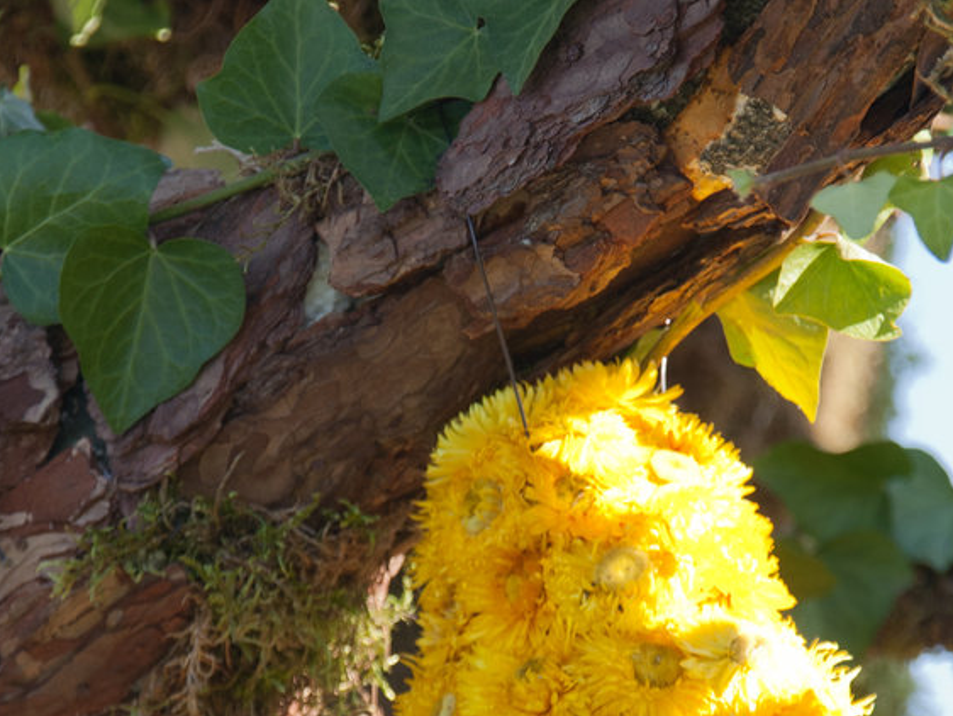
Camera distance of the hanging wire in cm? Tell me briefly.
Depth: 64.6cm.
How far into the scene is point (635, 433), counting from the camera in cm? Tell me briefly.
It's about 63.1cm away.
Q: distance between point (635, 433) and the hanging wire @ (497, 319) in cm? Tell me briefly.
That's roughly 5.9cm.
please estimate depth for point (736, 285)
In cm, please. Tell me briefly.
Roughly 67.9cm from the viewpoint.
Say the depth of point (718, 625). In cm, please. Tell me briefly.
I'd estimate 59.6cm.
